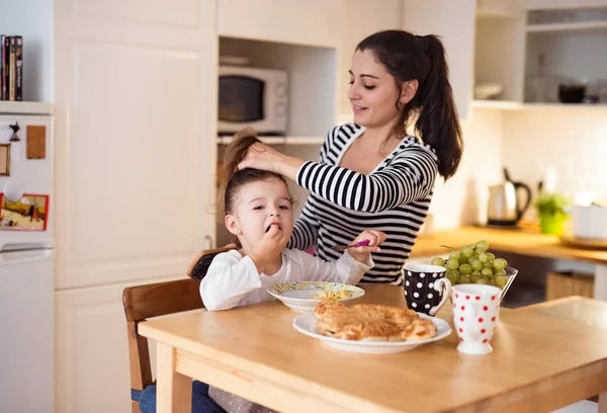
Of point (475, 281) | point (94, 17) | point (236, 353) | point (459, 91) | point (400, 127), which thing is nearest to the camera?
point (236, 353)

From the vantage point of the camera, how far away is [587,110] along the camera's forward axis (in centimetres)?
403

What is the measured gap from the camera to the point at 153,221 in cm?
304

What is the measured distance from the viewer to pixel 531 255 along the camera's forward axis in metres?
4.10

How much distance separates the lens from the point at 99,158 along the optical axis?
286 cm

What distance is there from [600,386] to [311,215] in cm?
106

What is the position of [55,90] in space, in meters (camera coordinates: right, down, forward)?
(-0.80, -0.37, 2.73)

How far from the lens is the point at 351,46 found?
3.78m

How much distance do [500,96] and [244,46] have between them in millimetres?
1298

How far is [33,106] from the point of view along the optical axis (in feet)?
8.80

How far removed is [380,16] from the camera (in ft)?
13.0

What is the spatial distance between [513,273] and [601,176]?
2775mm

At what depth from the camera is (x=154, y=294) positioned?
196 cm

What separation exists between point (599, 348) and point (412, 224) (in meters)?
0.81

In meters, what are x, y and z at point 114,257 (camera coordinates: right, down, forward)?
(-0.65, 0.18, 2.95)

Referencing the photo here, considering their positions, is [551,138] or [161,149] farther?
[551,138]

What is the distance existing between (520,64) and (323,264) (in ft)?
7.80

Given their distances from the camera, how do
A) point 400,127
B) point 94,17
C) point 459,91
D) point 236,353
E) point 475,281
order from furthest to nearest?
point 459,91 > point 94,17 > point 400,127 > point 475,281 > point 236,353

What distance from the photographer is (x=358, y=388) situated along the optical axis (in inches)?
48.7

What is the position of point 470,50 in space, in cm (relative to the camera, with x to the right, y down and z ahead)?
(76, -71, 387)

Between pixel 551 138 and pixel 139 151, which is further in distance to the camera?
pixel 551 138

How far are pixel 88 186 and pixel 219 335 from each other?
57.3 inches

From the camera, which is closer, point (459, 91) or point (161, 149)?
point (161, 149)
